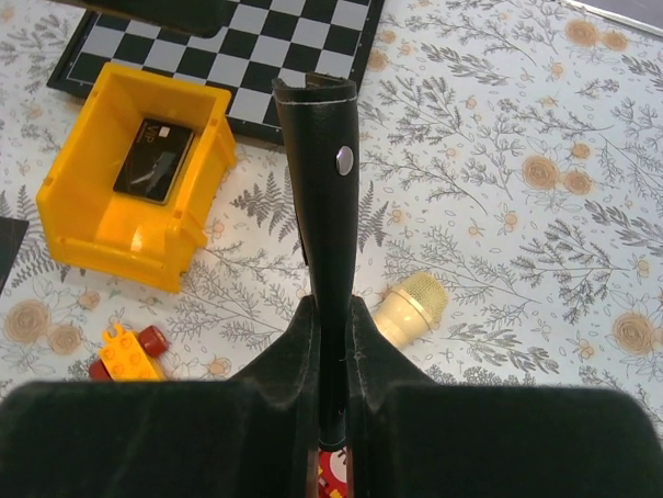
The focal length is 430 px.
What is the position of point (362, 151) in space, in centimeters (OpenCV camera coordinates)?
(3.3, -10.3, 45.5)

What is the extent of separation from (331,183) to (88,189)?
375mm

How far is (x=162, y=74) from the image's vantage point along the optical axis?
1.490 feet

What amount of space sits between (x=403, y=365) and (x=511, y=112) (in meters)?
0.46

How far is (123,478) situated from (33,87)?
57.4 cm

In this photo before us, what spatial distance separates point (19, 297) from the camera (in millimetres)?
404

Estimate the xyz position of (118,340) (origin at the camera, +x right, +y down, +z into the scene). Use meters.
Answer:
(-0.180, 0.078, 0.366)

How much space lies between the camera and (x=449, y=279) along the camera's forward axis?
41.5 centimetres

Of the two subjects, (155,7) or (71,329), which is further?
(71,329)

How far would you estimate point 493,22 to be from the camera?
0.51 m

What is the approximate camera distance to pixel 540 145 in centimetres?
46.1

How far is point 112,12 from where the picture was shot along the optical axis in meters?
0.12

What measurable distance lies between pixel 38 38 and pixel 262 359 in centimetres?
57.4

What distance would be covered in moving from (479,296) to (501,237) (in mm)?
67

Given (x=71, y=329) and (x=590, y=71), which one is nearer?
(x=71, y=329)

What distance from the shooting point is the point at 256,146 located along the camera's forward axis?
0.45m

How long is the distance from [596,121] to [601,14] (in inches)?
6.30

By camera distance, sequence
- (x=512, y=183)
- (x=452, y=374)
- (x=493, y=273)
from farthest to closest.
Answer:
(x=512, y=183)
(x=493, y=273)
(x=452, y=374)

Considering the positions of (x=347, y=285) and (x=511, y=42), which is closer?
(x=347, y=285)

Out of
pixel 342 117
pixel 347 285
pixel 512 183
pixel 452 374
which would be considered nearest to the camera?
pixel 342 117

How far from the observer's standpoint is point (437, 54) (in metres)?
0.49

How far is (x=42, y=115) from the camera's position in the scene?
0.46m

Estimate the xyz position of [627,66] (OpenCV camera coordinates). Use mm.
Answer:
(348, -215, 494)
